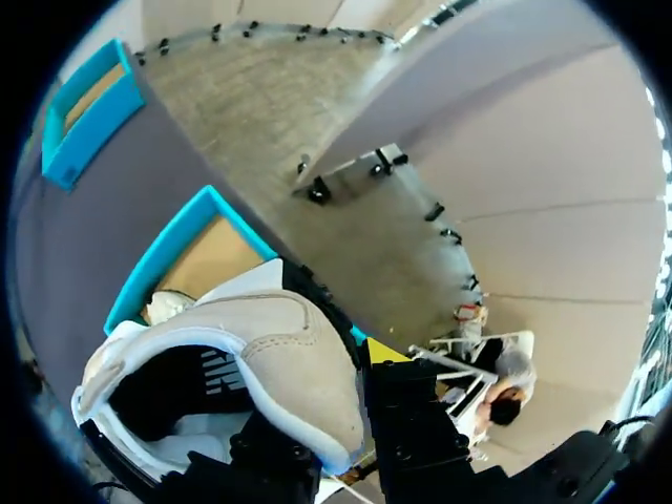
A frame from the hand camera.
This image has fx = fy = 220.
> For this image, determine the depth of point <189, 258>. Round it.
About 35 centimeters.
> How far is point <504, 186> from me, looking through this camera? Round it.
Roughly 108 centimeters from the viewpoint.
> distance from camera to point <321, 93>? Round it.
It's 130 centimeters away.
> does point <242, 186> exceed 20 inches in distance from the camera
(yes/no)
yes
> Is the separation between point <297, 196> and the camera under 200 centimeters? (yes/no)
yes
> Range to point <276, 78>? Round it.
Estimated at 113 centimeters.
